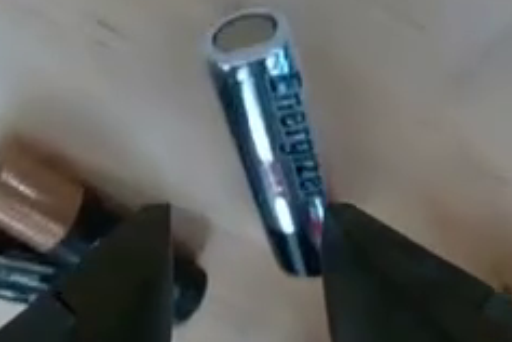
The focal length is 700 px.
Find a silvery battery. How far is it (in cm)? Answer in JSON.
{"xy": [264, 146], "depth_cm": 10.7}
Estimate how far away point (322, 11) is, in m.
0.10
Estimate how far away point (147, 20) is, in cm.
10.9
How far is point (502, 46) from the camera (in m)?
0.11
